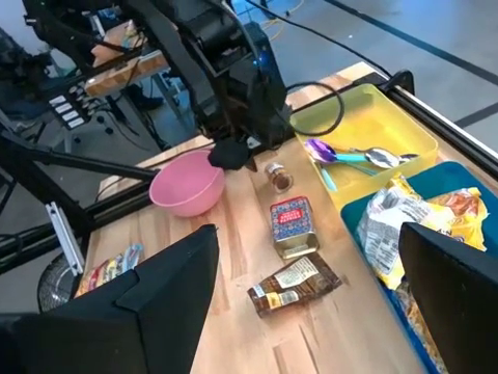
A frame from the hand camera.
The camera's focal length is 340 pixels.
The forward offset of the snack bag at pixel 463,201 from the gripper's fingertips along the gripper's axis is 30 centimeters.
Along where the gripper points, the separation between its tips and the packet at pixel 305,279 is 31 centimeters.
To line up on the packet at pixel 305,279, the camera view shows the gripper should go down.
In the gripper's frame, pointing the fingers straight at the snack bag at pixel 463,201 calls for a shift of 22 centimeters right and 11 centimeters down.
